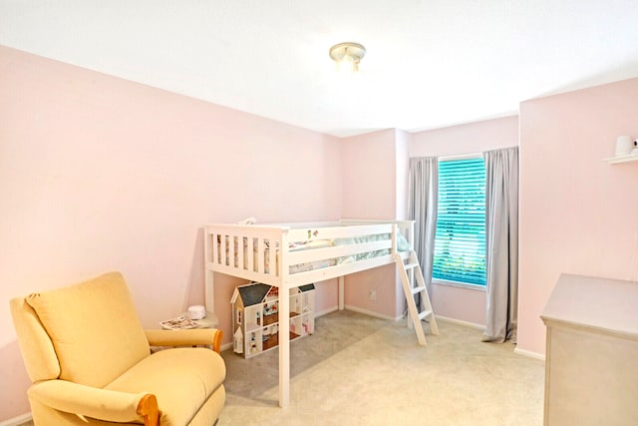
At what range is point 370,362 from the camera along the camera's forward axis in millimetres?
2684

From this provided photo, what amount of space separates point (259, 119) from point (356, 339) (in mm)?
2468

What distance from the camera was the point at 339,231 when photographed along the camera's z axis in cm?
260

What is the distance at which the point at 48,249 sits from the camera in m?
2.01

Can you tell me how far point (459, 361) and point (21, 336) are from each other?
9.76ft

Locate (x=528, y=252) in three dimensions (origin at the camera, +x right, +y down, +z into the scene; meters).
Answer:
(1.87, 0.36, 2.78)

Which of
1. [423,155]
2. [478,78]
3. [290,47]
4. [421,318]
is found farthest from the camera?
[423,155]

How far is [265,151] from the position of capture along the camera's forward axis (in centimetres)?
328

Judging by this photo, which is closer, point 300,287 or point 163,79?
point 163,79

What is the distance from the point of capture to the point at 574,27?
164cm

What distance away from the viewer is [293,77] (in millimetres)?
2273

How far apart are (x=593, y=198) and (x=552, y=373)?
1.86m

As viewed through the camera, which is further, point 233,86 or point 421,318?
point 421,318

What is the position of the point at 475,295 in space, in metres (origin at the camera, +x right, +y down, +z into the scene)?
(1.75, 0.93, 3.49)

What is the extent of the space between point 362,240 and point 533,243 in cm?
150

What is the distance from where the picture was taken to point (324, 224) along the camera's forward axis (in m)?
3.87

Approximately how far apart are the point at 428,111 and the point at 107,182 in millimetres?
2842

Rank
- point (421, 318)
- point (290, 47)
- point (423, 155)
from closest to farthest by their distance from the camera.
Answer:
point (290, 47)
point (421, 318)
point (423, 155)

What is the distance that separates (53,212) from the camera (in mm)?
2023

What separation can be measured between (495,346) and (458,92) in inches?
93.6

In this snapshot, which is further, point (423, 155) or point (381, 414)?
point (423, 155)

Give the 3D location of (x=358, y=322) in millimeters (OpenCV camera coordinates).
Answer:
(462, 1286, 3648)

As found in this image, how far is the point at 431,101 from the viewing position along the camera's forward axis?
2.79 metres
